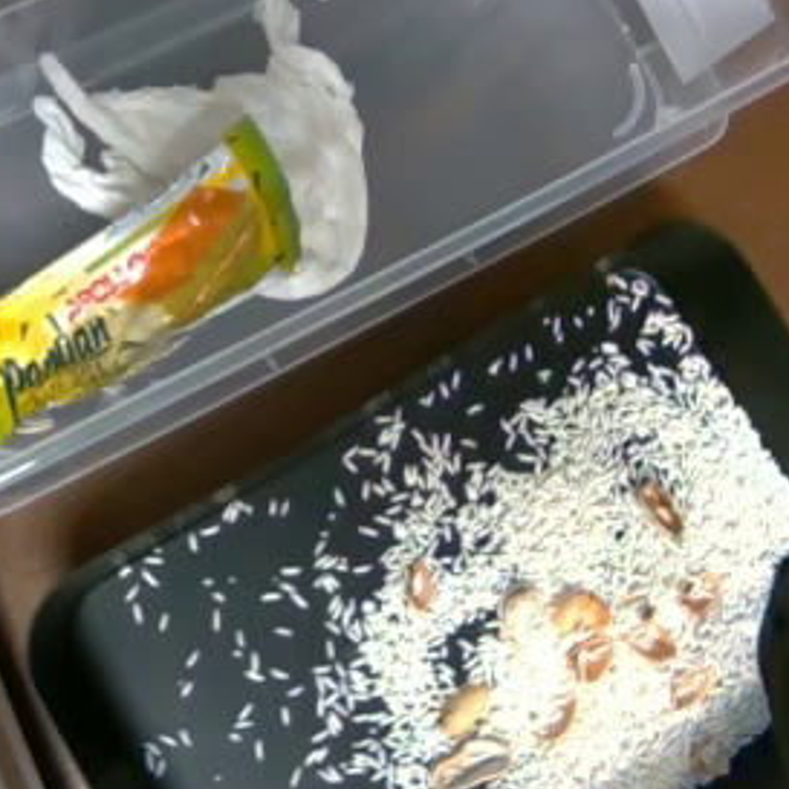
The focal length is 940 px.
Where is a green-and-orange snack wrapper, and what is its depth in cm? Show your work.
Pixel: (99, 310)
Opposite edges: (86, 243), (164, 354)
Span in the image = √((164 - 86)² + (354 - 243)²) = 136 px
True span ≈ 4.4 cm
Distance from the camera = focal length × true span / span in the image = 940 × 4.4 / 136 = 30.4 cm
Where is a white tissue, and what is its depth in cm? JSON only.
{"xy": [163, 122], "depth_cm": 31.9}
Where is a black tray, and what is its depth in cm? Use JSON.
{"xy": [105, 677], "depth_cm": 31.5}
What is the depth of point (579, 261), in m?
0.361
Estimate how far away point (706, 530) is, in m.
0.342
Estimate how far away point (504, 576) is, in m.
0.332
